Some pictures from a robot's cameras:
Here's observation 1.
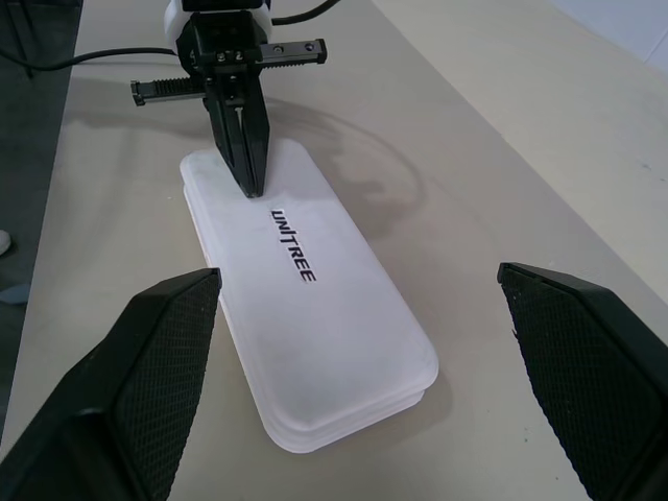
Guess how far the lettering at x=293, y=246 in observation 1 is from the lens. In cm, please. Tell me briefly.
About 23.5 centimeters.
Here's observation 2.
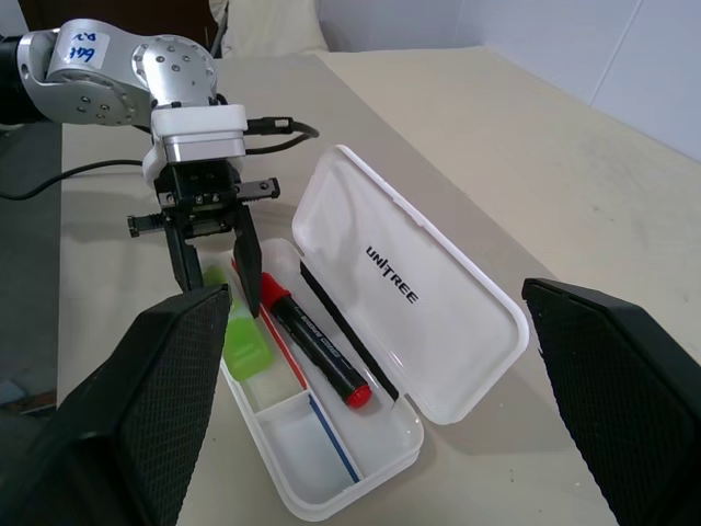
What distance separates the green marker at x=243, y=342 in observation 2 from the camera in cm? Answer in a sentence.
The camera is 27.5 centimeters from the green marker at x=243, y=342 in observation 2.
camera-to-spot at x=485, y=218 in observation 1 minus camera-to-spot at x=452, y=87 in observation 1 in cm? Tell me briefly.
Something like -13.9 centimeters.
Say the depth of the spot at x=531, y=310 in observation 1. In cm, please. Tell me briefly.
Somewhere near 8.7 centimeters.
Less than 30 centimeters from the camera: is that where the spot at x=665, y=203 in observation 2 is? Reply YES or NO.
NO
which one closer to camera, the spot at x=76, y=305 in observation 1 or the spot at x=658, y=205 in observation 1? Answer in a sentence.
I'd say the spot at x=76, y=305 in observation 1.
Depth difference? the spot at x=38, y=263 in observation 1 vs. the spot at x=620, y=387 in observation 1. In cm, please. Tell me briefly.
Roughly 17.2 centimeters farther from the camera.
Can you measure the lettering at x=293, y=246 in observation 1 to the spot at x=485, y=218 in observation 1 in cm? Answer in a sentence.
I'd say 15.7 centimeters.
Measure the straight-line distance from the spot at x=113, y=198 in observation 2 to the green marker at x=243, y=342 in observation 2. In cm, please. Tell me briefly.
Somewhere around 21.9 centimeters.
